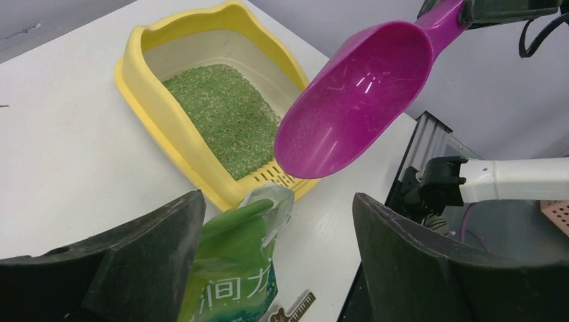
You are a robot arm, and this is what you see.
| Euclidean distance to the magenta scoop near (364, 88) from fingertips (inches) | 4 |
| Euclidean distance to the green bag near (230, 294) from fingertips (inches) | 7 |
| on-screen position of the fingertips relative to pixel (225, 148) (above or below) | below |
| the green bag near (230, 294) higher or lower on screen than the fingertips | lower |
